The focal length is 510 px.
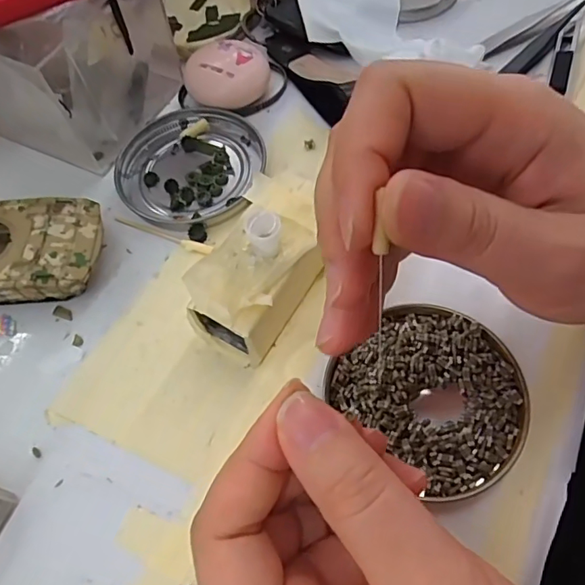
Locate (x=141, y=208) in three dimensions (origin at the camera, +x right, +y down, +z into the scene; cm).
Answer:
(-8.0, -4.5, 27.6)

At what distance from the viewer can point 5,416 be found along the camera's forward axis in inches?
8.93

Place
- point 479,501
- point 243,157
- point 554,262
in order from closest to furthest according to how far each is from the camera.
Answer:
point 554,262 → point 479,501 → point 243,157

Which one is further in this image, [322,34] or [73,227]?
[322,34]

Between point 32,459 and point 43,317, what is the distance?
0.218 feet

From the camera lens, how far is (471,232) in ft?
0.407

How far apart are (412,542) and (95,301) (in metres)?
0.190

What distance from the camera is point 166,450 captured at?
214 mm

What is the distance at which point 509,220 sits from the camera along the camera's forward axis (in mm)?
127

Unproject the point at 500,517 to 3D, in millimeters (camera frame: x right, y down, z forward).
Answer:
(77, 83, 188)

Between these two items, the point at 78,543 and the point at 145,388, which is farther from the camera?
the point at 145,388

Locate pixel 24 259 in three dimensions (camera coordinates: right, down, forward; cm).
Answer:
(-12.1, -1.5, 23.7)

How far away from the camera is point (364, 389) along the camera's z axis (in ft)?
0.680

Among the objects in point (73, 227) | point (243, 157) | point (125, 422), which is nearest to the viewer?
point (125, 422)

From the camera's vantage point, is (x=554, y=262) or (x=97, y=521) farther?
(x=97, y=521)

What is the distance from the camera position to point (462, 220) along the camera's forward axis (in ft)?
0.404

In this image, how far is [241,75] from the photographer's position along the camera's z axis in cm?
28.9

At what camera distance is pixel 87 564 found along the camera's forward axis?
0.197 metres

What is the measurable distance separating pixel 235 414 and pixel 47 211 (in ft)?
0.438

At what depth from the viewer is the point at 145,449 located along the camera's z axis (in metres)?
0.215

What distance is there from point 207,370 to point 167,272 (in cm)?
5.6

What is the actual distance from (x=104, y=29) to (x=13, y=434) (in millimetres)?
191

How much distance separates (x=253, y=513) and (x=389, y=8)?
31.6 cm
